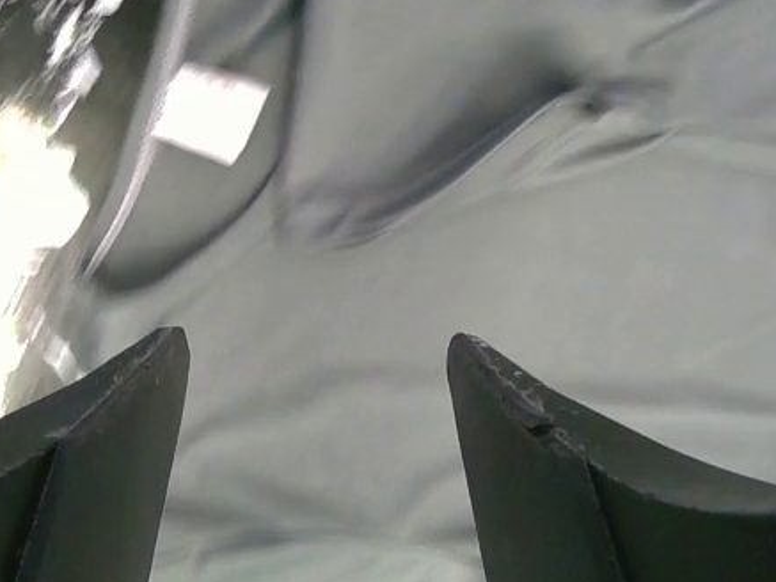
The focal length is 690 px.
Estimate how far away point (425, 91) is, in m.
0.263
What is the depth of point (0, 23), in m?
0.225
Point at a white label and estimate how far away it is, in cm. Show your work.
Pixel: (213, 107)
Opposite edges: (166, 94), (253, 128)
Size in pixels = √((253 − 166)² + (128 − 94)²) = 93 px
Actual size ≈ 3.3 cm
Distance from the camera = focal length × actual size ÷ size in pixels = 690 × 3.3 ÷ 93 = 24.5 cm
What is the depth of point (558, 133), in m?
0.280
